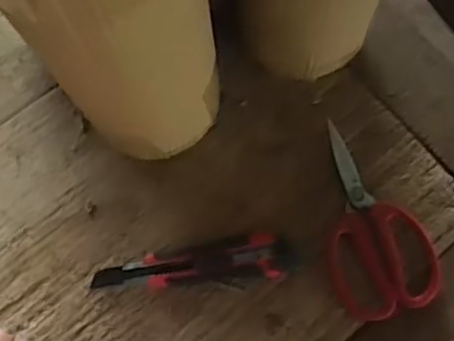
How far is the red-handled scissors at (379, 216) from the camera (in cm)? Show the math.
Edges: (328, 119), (393, 315)
Physical size parallel to the image plane: about 19.5 cm
Apparent size = sqrt((393 - 328)^2 + (315 - 119)^2) = 206 px
Focal length: about 650 px
Distance = focal length * physical size / apparent size = 650 * 19.5 / 206 = 61.5 cm
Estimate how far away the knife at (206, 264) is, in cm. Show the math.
Edges: (94, 274), (298, 257)
Physical size parallel to the image plane: about 18.9 cm
Apparent size = sqrt((298 - 94)^2 + (274 - 257)^2) = 205 px
Distance = focal length * physical size / apparent size = 650 * 18.9 / 205 = 59.9 cm
